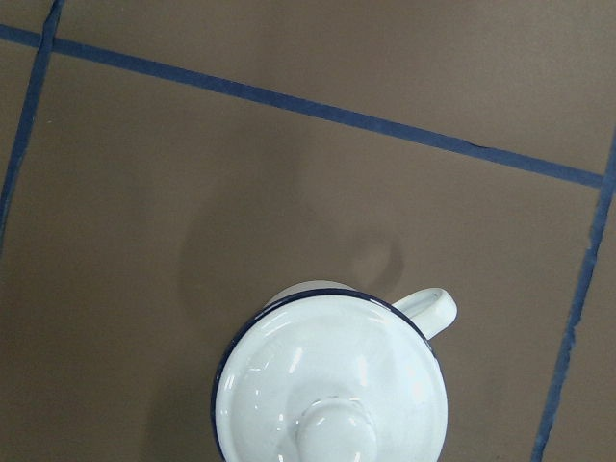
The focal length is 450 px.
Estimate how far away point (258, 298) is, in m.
0.307
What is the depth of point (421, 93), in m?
0.305
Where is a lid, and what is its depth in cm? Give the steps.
Pixel: (330, 377)
Edge pixels: (218, 375), (441, 375)
Span in the image = 441 - 218 = 223 px
Physical span ≈ 9.7 cm
Distance = focal length × physical span / span in the image = 450 × 9.7 / 223 = 19.6 cm
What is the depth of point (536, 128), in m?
0.306
